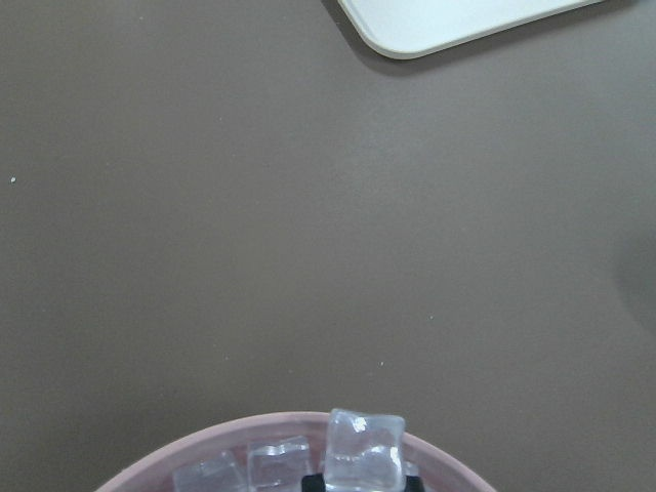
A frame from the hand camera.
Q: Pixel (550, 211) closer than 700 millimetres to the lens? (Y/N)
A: Y
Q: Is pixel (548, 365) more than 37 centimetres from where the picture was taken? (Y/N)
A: N
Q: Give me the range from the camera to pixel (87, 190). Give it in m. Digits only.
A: 0.304
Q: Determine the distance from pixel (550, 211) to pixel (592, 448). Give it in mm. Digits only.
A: 151
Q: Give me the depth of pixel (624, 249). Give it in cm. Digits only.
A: 32.0
